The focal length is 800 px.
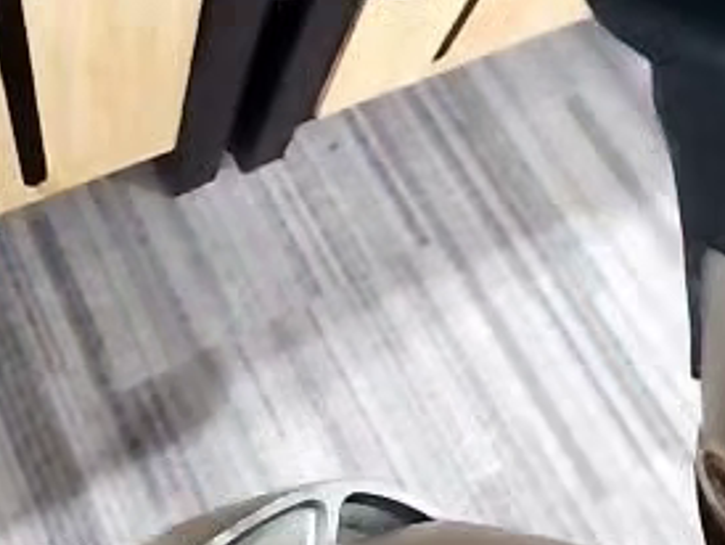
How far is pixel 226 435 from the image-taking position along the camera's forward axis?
0.701 meters

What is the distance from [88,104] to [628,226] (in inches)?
23.55

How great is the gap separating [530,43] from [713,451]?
937 mm

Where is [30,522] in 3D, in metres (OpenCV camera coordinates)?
(-0.255, 0.189, 0.643)

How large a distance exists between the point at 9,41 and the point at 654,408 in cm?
66.6

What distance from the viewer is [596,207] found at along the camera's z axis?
88.7 centimetres

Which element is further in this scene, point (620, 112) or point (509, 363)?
point (620, 112)

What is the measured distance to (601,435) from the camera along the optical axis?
0.785 m

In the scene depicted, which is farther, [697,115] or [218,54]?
[218,54]

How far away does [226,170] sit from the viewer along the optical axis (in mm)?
798

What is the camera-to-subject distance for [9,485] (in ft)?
2.131

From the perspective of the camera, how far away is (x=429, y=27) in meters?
0.687

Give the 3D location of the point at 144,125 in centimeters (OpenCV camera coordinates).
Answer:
(-16.9, -11.4, 60.8)

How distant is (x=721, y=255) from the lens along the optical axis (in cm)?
7.7

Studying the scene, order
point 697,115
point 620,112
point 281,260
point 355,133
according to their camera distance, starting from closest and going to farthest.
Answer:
point 697,115 → point 281,260 → point 355,133 → point 620,112

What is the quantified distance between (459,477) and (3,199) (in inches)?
17.61

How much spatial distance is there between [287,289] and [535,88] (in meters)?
0.403

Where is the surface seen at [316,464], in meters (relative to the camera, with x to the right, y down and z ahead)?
(-0.040, 0.162, 0.710)

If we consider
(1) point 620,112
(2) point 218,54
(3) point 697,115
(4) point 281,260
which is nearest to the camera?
(3) point 697,115

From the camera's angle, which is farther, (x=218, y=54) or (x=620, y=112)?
(x=620, y=112)

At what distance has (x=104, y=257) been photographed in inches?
28.91

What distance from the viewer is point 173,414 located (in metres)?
0.698

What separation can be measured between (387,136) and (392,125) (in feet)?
0.052
